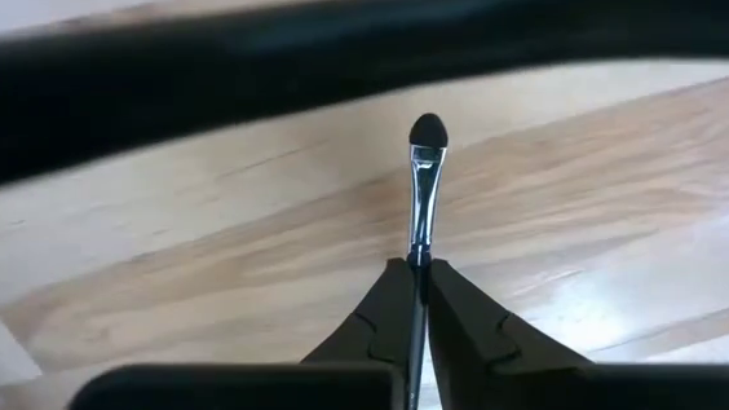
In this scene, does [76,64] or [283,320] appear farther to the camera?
[283,320]

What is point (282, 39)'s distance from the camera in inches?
3.83

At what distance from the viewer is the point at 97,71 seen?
0.096 meters

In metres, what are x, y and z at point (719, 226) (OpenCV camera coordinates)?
(0.123, 0.008, 0.138)

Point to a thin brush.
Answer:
(422,177)

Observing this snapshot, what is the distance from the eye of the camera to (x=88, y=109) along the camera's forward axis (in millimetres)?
100

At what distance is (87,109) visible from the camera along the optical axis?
3.92 inches

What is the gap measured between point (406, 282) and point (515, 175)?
0.053 m

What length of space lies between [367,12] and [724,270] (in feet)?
0.521

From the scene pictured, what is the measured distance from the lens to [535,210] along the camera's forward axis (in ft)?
0.415

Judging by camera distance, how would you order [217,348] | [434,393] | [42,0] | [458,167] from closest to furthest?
[42,0], [458,167], [217,348], [434,393]

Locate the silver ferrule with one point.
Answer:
(418, 251)

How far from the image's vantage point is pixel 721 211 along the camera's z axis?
135 mm

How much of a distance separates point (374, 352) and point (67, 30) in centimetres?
9.3

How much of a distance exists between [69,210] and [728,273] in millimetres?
217

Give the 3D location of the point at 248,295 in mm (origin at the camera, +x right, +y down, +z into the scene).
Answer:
(-35, 28, 129)

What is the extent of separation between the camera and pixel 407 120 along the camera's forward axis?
109 mm

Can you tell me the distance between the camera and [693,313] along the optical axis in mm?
157

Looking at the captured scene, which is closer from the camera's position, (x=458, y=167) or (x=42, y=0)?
(x=42, y=0)
